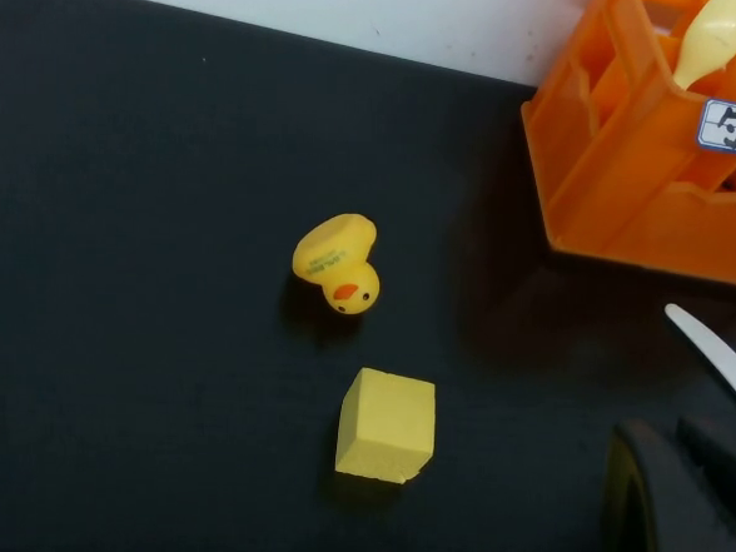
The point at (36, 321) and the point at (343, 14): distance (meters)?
0.314 m
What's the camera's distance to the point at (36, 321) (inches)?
14.3 in
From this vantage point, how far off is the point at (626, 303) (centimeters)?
49.3 cm
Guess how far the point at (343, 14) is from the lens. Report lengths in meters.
0.550 m
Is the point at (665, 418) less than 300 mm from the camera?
nope
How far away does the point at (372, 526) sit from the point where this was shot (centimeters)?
34.8 cm
